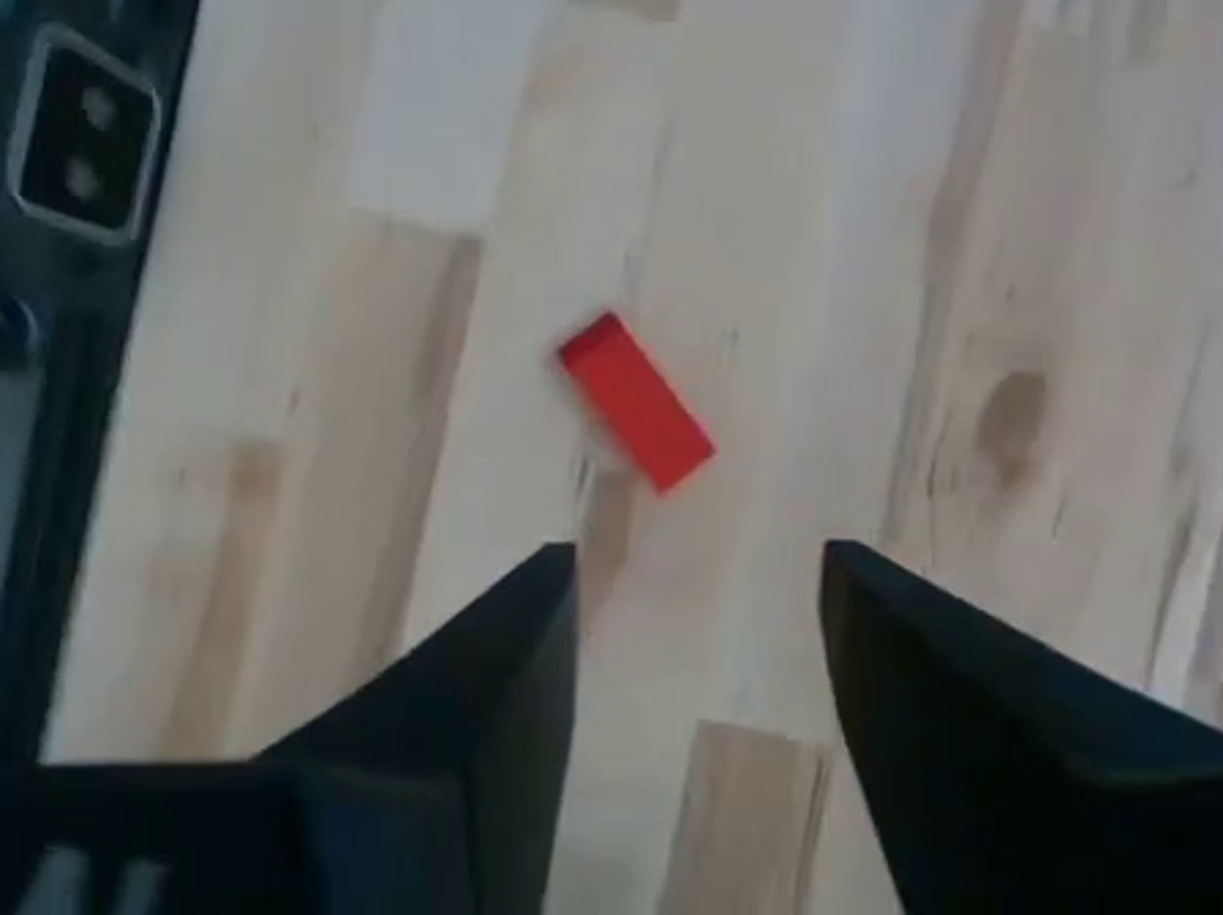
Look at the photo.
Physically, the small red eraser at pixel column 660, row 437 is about 4.8 cm in length.
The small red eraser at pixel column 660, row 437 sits 24.4 cm from the camera.
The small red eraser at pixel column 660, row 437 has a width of 2.0 cm.
